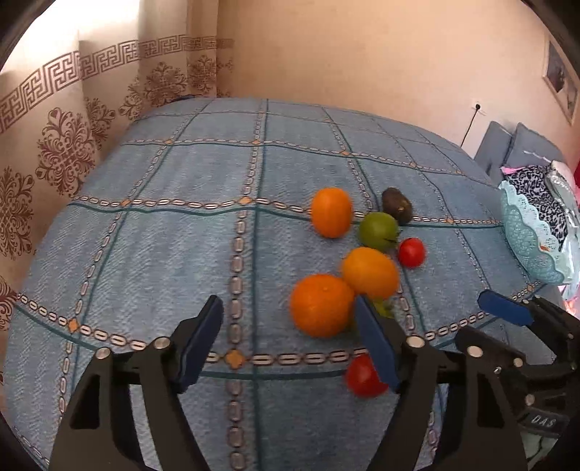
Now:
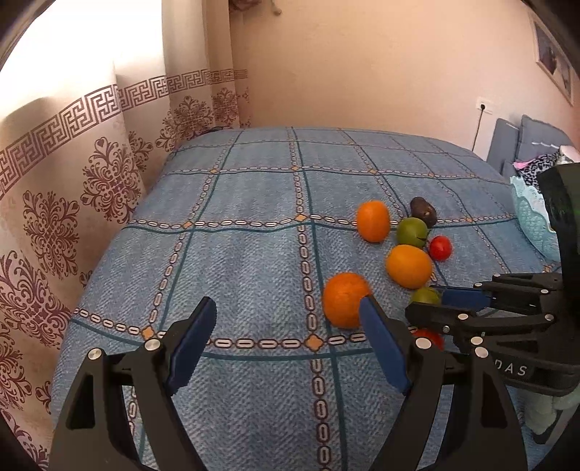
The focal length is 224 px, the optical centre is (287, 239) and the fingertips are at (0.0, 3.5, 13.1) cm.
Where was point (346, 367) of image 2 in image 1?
[268, 394]
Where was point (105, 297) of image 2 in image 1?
[42, 282]
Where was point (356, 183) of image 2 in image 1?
[322, 164]
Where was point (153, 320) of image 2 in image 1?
[79, 311]
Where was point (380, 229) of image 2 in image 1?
[337, 223]
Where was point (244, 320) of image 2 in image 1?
[161, 322]
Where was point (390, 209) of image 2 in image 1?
[358, 198]
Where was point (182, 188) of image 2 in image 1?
[129, 161]
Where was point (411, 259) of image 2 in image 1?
[369, 268]
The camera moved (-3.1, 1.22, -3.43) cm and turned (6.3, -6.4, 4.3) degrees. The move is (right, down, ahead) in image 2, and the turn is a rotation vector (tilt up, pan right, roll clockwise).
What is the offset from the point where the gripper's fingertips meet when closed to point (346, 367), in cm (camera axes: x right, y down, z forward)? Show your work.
Same point in image 1: (268, 394)
Lens distortion: too large to triangulate
Depth ~ 12.7 cm
Right of the camera ~ 3.9 cm
Down from the camera ~ 8.5 cm
Offset = (right, down, depth) - fingertips = (3.9, 8.5, 12.7) - (0.0, 3.5, 13.1) = (3.9, 5.0, -0.4) cm
Between the fingers? no
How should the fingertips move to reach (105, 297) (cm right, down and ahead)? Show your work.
Same point in image 1: (42, 282)
Lens distortion: too large to triangulate
Depth ~ 15.3 cm
Right of the camera ~ -17.1 cm
Down from the camera ~ 5.5 cm
Offset = (right, down, depth) - fingertips = (-17.1, 5.5, 15.3) - (0.0, 3.5, 13.1) = (-17.1, 2.0, 2.2) cm
Between the fingers? no
